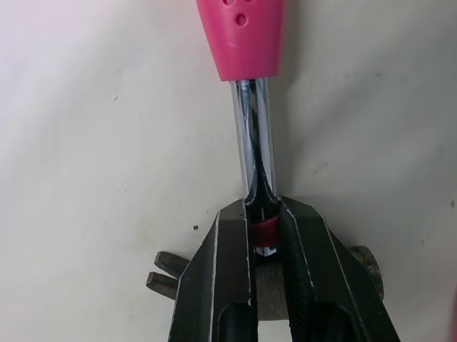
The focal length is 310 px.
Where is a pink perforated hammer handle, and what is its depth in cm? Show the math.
Position in the image: (243, 28)
Edges: (208, 40), (280, 40)
Span in the image = 280 − 208 = 72 px
Real span ≈ 1.7 cm
Distance = focal length × real span / span in the image = 310 × 1.7 / 72 = 7.3 cm
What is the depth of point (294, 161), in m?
0.089
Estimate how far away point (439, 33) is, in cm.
7.8
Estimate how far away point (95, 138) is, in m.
0.091
